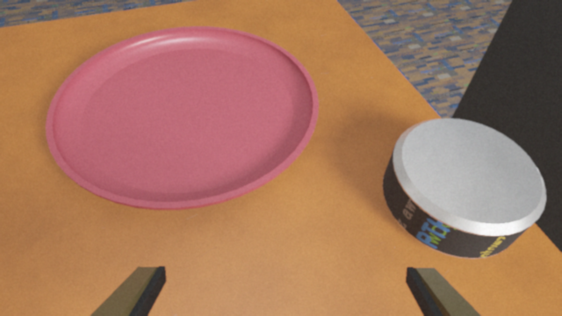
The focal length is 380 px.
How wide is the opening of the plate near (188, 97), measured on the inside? 0.182 m.
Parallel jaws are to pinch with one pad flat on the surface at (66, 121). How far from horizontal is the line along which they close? 61°.
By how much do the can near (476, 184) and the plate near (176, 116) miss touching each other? 0.053 m.
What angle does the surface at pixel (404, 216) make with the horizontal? 90°.
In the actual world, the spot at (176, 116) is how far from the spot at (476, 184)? 0.202 m.
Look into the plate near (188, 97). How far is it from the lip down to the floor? 0.011 m.
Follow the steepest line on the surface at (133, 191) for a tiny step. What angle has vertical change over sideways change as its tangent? 20°.
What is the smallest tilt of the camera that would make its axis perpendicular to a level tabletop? 40°.
